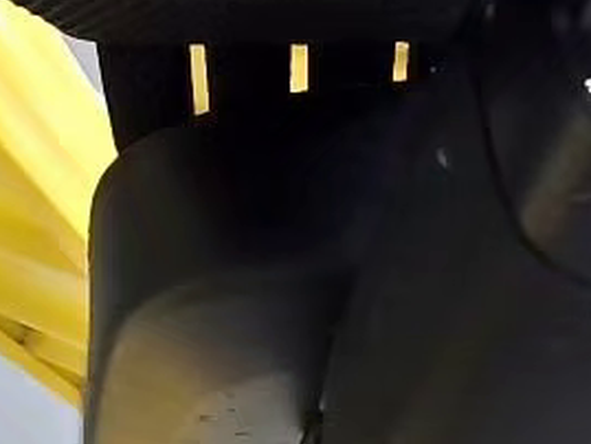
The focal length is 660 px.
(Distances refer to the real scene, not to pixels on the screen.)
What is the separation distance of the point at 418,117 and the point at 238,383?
0.170 feet

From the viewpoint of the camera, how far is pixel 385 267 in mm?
79

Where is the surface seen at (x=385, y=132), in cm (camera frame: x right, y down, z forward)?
(1.3, -1.3, 9.3)

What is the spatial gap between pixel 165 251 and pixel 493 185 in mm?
47

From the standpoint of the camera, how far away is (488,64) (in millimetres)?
63

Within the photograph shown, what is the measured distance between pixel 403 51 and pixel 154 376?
0.060m

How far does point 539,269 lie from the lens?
0.065 m

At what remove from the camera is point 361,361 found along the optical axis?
88 mm

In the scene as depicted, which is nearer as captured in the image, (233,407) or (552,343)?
(552,343)

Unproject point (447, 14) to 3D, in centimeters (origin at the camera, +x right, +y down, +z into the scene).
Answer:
(1.7, -2.3, 7.2)

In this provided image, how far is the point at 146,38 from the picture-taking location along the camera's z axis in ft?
0.268

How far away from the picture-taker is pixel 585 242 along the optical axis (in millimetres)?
62

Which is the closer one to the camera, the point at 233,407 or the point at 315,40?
the point at 315,40

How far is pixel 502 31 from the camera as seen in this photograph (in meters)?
0.062

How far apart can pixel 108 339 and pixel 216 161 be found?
0.030 meters

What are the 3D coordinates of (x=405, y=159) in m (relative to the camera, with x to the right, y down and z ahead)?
(0.012, -0.007, 0.075)

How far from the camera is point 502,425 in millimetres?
78

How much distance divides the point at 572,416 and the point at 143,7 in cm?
6.6

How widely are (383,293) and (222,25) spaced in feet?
0.122

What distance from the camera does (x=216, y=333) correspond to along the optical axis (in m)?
0.096
